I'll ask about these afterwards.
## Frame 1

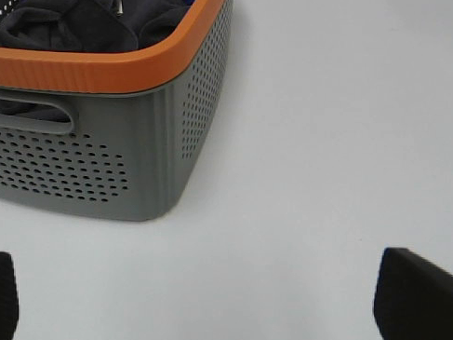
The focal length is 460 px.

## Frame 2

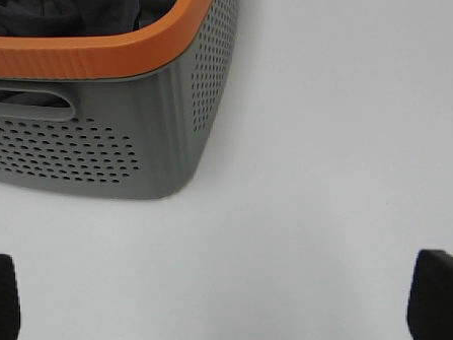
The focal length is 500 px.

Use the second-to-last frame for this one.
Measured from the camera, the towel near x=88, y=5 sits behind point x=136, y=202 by 59 mm.
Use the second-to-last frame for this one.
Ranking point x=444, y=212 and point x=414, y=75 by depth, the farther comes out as point x=414, y=75.
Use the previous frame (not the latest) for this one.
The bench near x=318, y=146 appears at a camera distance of 493 mm.
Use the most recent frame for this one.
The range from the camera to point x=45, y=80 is 285 mm.
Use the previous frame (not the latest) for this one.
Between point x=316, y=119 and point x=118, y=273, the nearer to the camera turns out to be point x=118, y=273.
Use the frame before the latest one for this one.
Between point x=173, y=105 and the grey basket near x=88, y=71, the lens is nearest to the grey basket near x=88, y=71.
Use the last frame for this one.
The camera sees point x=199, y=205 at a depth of 431 mm.
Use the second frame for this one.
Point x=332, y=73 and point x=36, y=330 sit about 361 mm from each other.
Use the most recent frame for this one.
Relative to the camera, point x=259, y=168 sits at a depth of 452 mm.
